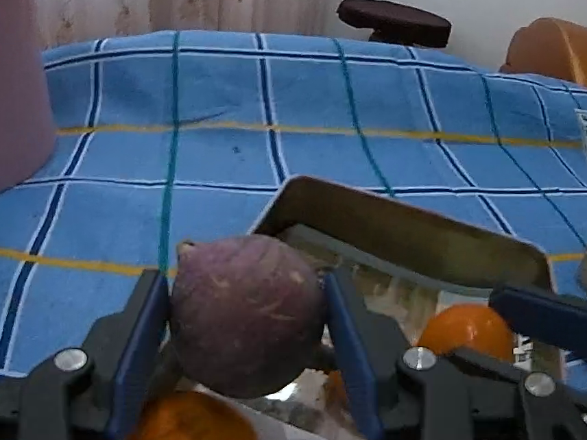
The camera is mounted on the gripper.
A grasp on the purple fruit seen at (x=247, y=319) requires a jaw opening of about 4.1 cm.
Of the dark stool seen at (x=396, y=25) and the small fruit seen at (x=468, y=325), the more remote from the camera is the dark stool.
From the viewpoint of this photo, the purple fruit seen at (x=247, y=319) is 9.7 cm away.
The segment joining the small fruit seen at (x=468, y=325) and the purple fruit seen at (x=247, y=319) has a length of 7.0 cm.
